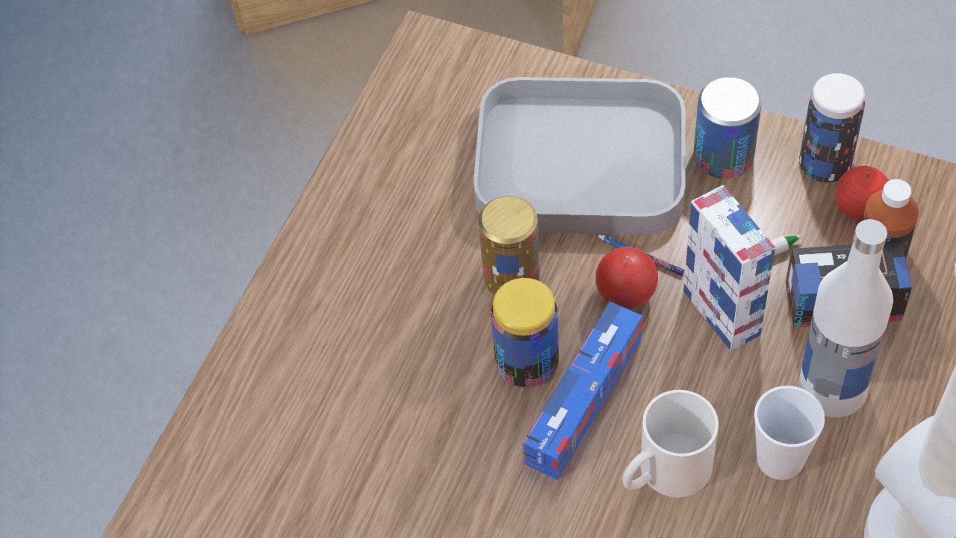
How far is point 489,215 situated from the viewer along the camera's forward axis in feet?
6.11

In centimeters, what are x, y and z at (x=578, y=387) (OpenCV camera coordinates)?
(10.9, 12.9, 181.8)

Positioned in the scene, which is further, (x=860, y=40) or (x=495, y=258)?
(x=860, y=40)

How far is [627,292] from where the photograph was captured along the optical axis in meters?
1.88

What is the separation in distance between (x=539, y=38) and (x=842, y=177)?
1.36 metres

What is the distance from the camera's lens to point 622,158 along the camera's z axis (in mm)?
2048

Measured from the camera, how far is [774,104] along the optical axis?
3.12 m

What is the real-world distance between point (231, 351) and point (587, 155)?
497 millimetres

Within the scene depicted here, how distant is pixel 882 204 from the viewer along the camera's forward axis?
1863mm

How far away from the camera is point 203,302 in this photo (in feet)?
9.66

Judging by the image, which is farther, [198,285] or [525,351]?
[198,285]

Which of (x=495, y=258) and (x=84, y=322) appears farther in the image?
(x=84, y=322)

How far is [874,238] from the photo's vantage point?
5.261 feet

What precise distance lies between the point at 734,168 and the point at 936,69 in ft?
4.26

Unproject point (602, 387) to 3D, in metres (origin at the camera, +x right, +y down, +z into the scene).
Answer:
(0.136, 0.130, 1.827)

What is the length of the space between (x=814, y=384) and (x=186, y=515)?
0.69 metres

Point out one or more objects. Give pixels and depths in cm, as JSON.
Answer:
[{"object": "can", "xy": [508, 241], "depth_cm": 184.5}, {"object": "jar", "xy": [832, 127], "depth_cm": 192.1}]

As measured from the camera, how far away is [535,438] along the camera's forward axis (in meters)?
1.78
